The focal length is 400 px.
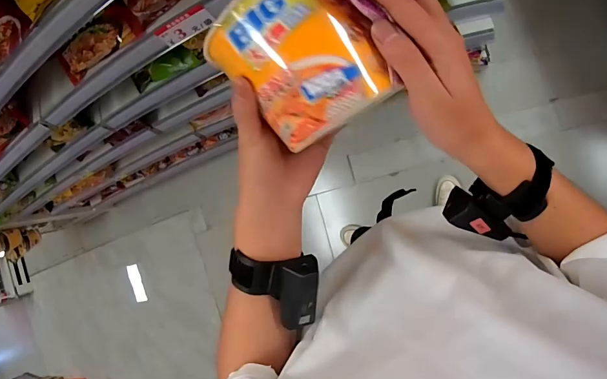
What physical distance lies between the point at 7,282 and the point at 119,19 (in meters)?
2.150

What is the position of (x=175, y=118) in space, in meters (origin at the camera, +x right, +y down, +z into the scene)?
(-0.320, -0.183, 0.950)

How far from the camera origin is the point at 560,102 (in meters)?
1.094

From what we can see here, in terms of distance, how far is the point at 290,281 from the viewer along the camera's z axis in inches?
13.05

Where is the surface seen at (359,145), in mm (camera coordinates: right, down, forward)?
(197, -157, 1395)

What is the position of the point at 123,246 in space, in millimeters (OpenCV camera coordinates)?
(-942, 275, 1906)

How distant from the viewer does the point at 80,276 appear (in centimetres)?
193.8

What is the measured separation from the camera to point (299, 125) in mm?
274

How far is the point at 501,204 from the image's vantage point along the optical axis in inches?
12.03

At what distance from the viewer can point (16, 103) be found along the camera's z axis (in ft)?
2.003

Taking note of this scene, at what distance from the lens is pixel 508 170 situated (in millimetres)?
274

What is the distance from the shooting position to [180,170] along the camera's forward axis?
4.693ft

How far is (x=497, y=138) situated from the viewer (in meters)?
0.269

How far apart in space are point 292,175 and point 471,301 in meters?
0.178
